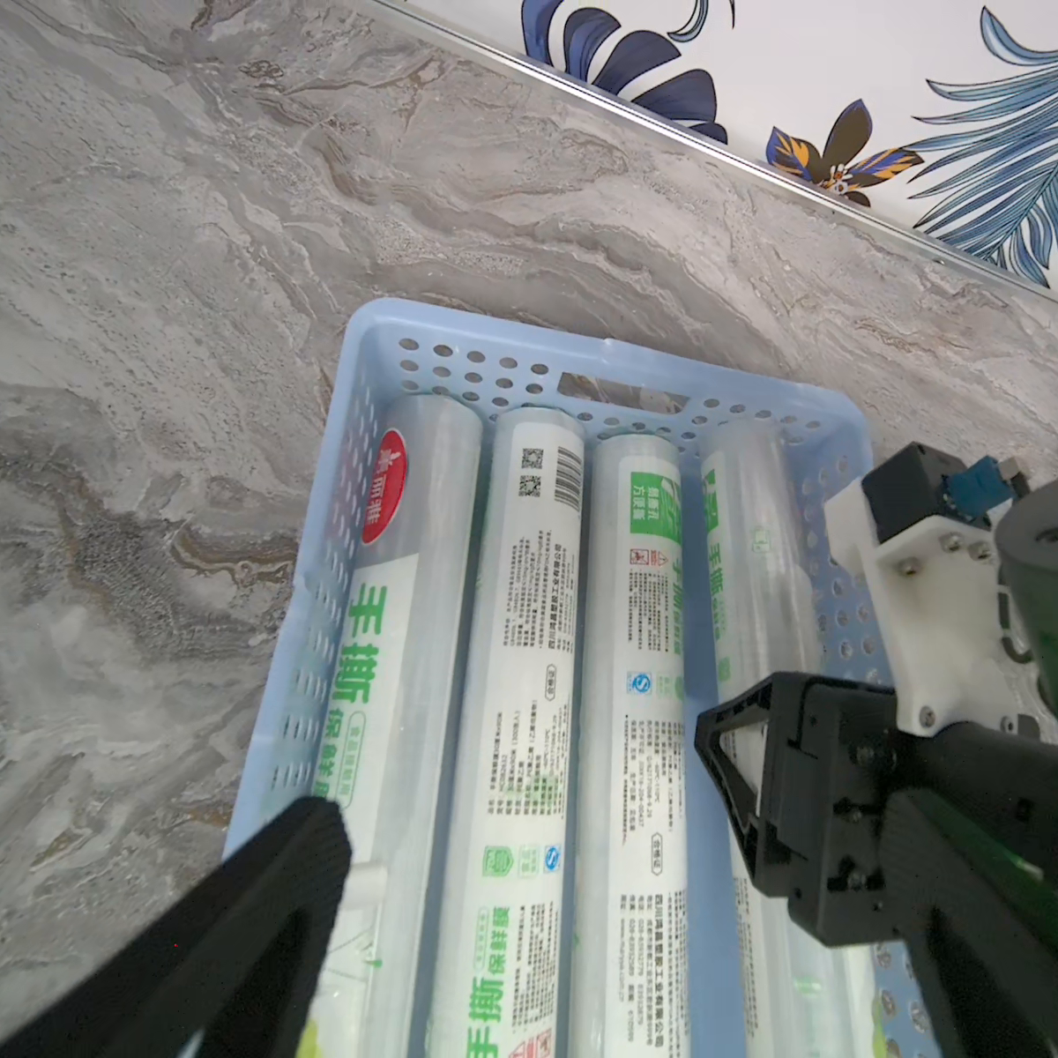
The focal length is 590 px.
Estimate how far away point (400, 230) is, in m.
0.363
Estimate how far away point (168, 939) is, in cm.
6.5
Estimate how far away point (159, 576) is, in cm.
26.2
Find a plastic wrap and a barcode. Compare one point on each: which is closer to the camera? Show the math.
Plastic wrap: at (516, 697), depth ≈ 24.0 cm
Barcode: at (568, 477), depth ≈ 28.5 cm
Comparison: 24.0 < 28.5
Answer: plastic wrap
